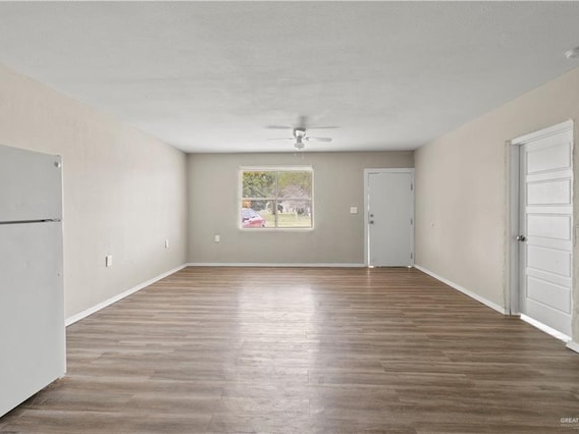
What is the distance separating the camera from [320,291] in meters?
5.56

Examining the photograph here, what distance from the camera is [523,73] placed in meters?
3.36

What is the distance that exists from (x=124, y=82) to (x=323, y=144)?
398cm

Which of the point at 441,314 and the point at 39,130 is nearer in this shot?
the point at 39,130

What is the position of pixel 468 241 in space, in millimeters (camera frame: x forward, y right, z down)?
(5360, 2422, 338)

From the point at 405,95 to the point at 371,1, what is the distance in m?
1.96

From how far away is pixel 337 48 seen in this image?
9.18ft

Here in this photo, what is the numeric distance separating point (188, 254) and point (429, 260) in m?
4.71

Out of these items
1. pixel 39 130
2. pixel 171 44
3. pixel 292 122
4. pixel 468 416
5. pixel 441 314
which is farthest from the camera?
pixel 292 122

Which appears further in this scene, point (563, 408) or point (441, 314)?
point (441, 314)

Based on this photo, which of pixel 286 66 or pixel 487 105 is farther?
pixel 487 105

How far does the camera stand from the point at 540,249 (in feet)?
13.0

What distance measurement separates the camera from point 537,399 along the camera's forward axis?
242 centimetres

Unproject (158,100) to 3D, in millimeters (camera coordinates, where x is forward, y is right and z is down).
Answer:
(4171, -1370, -1222)

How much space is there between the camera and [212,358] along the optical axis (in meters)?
3.11

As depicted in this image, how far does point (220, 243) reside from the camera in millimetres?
8136

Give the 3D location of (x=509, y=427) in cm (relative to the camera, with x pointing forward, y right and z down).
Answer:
(212, 118, 113)

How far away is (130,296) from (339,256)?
4172 mm

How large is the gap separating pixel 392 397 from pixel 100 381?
1945 mm

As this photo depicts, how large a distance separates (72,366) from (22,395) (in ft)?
2.19

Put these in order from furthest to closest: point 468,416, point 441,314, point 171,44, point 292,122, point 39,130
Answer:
1. point 292,122
2. point 441,314
3. point 39,130
4. point 171,44
5. point 468,416

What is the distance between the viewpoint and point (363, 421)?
7.19ft

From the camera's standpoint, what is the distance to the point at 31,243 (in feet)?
7.89
